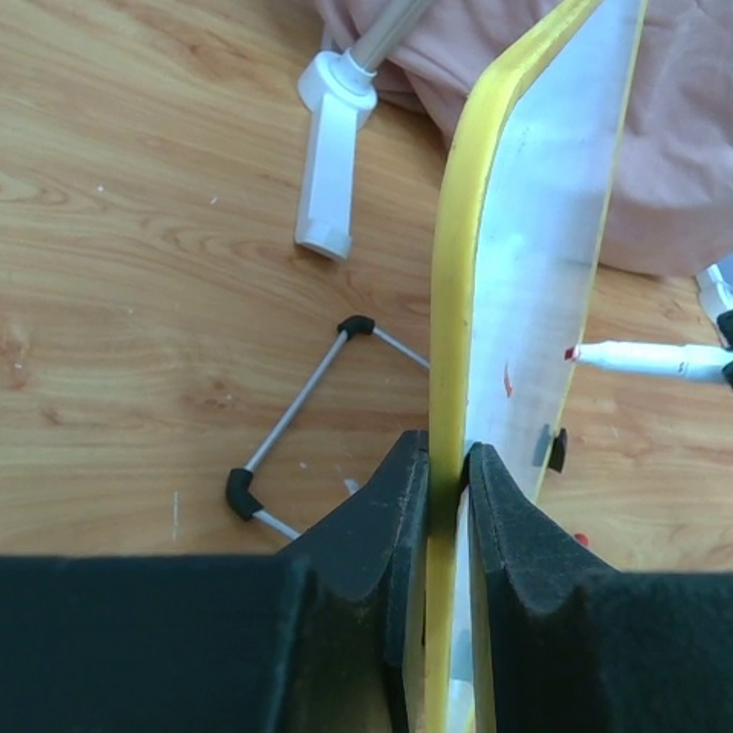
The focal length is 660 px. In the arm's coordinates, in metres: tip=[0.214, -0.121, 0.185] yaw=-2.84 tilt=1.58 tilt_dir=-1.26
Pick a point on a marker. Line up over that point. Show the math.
Marker: pixel (694, 362)
Spot straight below the gripper: (448, 454)
Error right in the image: about 0.047 m
Error up in the image: about 0.026 m
Image right, in the arm's axes = (cos(yaw), sin(yaw)) = (cos(-2.84), sin(-2.84)) = (-0.955, -0.297)
Image up, in the arm's axes = (-sin(yaw), cos(yaw)) = (0.297, -0.955)
Move = error right * image right + error up * image up = 0.047 * (-0.955, -0.297) + 0.026 * (0.297, -0.955) = (-0.037, -0.039) m
New position = tip + move = (0.214, -0.121) + (-0.037, -0.039) = (0.177, -0.160) m
Distance to move = sqrt((-0.037)^2 + (-0.039)^2) = 0.054 m
Lined up before moving (within 0.02 m)? 0.054 >= 0.02, so no
